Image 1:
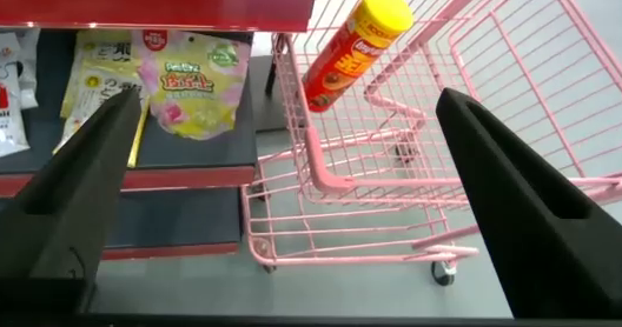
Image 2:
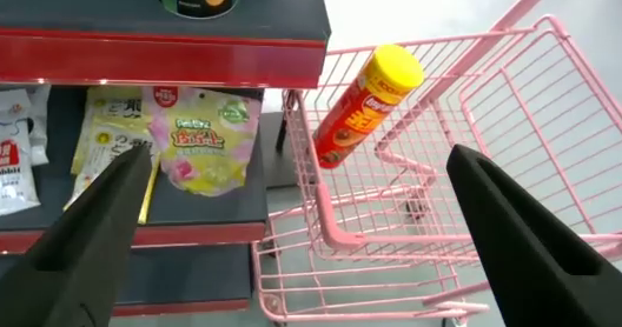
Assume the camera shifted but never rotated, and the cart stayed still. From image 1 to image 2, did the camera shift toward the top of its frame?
yes
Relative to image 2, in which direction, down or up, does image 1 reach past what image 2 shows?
down
